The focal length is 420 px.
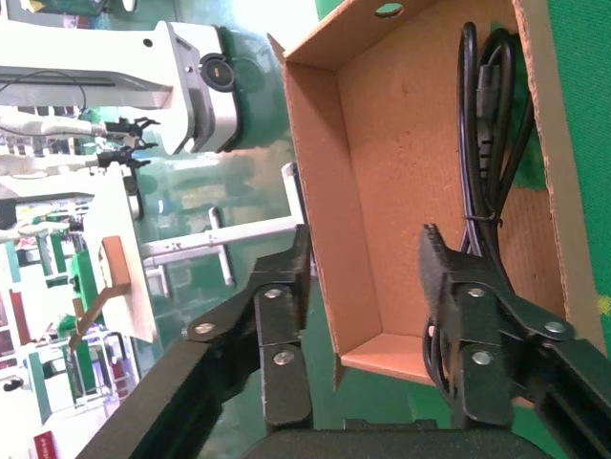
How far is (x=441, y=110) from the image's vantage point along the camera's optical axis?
273mm

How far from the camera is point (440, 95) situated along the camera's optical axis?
0.891 ft

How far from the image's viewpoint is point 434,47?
269mm

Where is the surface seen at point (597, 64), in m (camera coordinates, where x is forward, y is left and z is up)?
(0.199, -0.148, 0.084)

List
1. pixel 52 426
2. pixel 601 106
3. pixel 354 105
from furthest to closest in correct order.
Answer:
pixel 52 426, pixel 354 105, pixel 601 106

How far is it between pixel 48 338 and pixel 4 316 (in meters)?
0.279

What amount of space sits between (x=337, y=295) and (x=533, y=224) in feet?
0.505

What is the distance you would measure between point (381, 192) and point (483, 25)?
137 mm

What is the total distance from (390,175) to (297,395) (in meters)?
0.253

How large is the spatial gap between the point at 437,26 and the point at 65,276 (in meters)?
3.131

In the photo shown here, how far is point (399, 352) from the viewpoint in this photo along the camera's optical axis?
0.305m

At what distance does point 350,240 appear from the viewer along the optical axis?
13.46 inches

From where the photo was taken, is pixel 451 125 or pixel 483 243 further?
pixel 451 125

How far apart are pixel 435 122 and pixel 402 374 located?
17.2 cm

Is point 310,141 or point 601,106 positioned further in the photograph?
point 310,141

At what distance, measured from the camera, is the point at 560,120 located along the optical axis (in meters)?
0.206

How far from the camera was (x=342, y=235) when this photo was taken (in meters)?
0.336

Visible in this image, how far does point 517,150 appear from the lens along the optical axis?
8.85 inches

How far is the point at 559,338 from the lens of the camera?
0.323 ft

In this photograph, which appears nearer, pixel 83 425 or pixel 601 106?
pixel 601 106

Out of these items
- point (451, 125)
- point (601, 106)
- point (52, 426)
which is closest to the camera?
point (601, 106)

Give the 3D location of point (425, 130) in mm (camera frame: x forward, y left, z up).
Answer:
(286, -85, 69)

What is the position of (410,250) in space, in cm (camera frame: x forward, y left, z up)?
(31.6, -8.1, -1.6)
